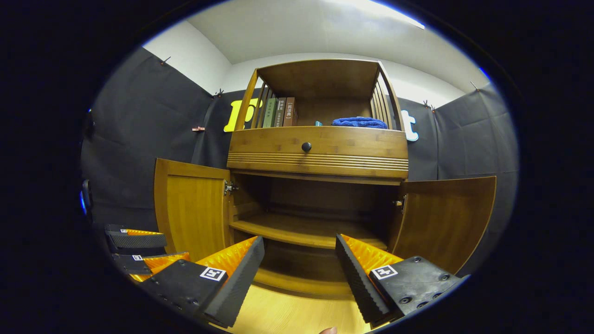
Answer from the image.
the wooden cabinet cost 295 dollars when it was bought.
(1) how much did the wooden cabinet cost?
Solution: 295 dollars
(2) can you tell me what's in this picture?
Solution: it's a fisheye view of a wooden cabinet with its lower doors open, some books and a folded blue cloth on its upper shelf, and black and orange gripper fingers in front.
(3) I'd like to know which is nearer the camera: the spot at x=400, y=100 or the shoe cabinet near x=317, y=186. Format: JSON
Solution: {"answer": "shoe cabinet near x=317, y=186"}
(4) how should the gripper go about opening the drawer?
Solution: grip the knob firmly and pull it straight out slowly, keeping clear of the doors.
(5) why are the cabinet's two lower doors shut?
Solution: they aren't shut, both lower doors are swung open.
